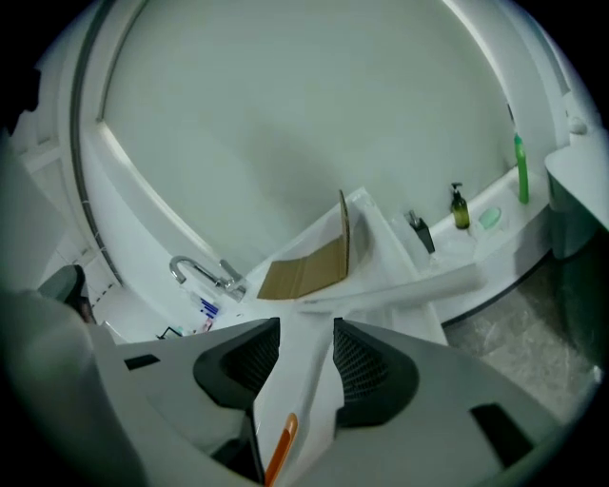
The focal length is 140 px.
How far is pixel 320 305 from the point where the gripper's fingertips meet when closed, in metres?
0.11

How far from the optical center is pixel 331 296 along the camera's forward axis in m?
0.20

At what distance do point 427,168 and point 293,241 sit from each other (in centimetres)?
50.1

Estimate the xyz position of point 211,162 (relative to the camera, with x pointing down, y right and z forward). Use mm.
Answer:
(-332, -373, 472)

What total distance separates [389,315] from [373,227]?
12.3 cm

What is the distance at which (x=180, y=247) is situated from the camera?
25.04 inches

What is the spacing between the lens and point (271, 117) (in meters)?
0.36

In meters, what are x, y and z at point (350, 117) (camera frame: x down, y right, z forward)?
(-0.373, 0.136, 0.328)

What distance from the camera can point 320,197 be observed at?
49.5 cm

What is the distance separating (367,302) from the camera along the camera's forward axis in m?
0.15

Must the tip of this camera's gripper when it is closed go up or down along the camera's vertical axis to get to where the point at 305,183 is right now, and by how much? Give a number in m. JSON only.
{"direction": "up", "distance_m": 0.266}

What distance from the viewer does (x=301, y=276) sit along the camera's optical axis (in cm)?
30.7

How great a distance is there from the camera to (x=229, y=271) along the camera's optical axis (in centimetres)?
45.0

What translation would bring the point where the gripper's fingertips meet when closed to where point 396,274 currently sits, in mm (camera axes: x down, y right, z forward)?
(-21, 104, 28)

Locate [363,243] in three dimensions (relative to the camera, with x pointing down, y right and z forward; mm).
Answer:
(-1, 88, 207)

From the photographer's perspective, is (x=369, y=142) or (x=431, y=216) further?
(x=431, y=216)

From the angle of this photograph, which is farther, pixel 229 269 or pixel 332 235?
pixel 229 269

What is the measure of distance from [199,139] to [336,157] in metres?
0.54

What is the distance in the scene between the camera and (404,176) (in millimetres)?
391

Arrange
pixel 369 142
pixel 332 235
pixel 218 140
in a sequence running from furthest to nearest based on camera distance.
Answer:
pixel 218 140 > pixel 369 142 > pixel 332 235

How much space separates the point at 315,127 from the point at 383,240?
1.326 ft

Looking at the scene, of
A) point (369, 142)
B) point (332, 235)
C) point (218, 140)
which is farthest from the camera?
point (218, 140)

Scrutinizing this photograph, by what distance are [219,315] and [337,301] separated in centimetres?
65.5

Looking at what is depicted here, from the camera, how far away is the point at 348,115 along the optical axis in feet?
1.07

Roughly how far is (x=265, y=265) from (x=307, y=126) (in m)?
0.45

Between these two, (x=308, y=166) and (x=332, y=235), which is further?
(x=308, y=166)

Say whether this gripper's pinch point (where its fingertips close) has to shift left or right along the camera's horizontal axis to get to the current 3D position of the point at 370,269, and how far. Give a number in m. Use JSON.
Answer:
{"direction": "right", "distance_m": 0.092}
